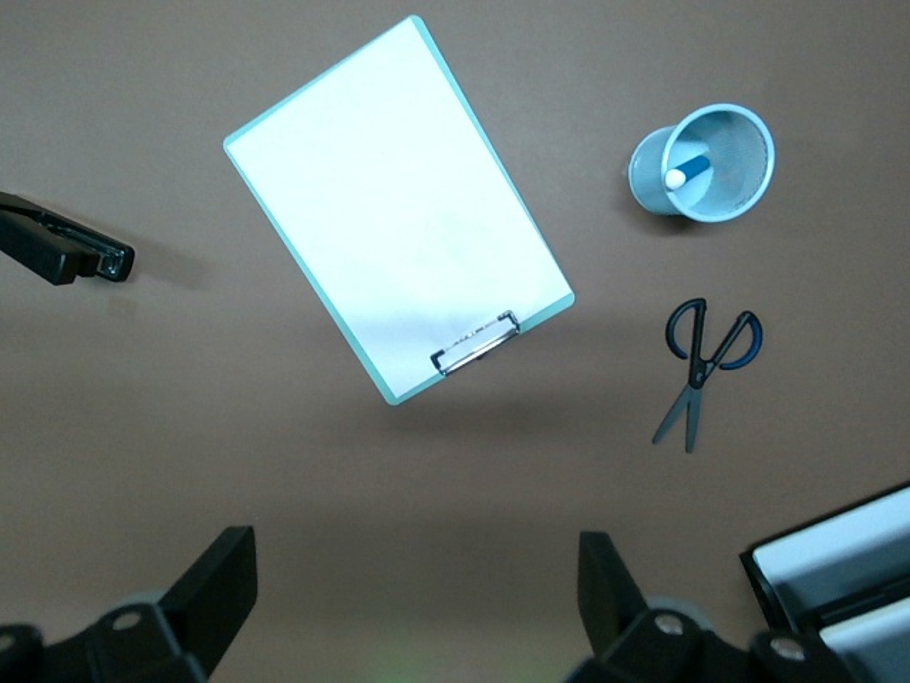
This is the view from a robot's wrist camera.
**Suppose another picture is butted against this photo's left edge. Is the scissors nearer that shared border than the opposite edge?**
no

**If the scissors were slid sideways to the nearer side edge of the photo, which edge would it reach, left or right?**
right

